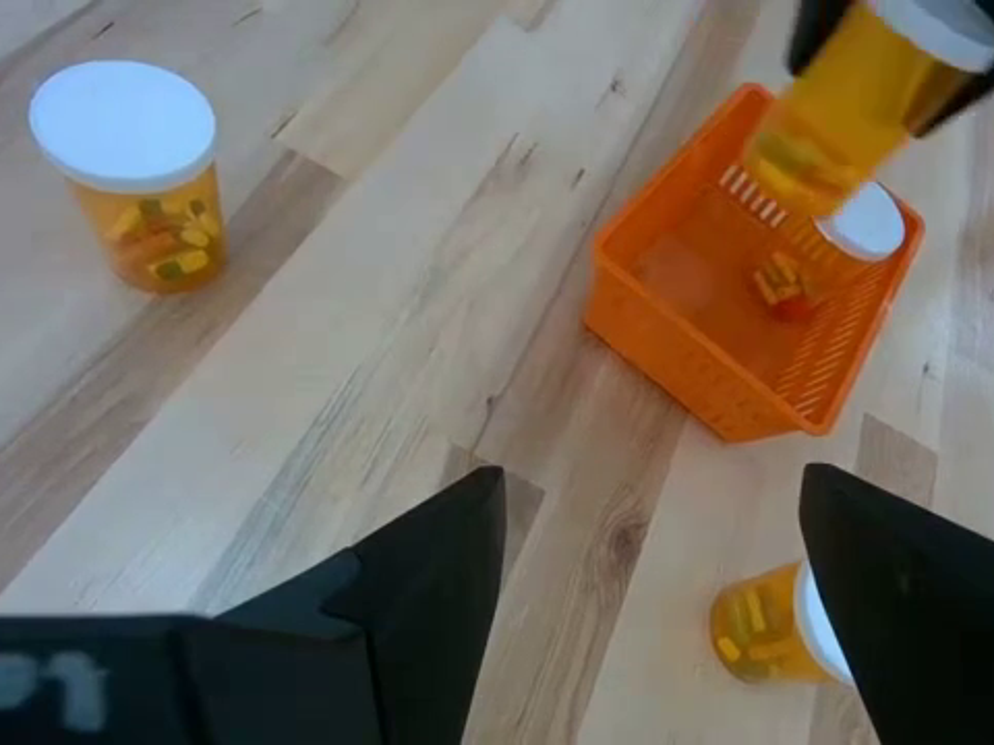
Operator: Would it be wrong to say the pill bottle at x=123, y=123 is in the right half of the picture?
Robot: Yes.
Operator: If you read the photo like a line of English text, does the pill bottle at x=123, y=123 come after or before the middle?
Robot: Before.
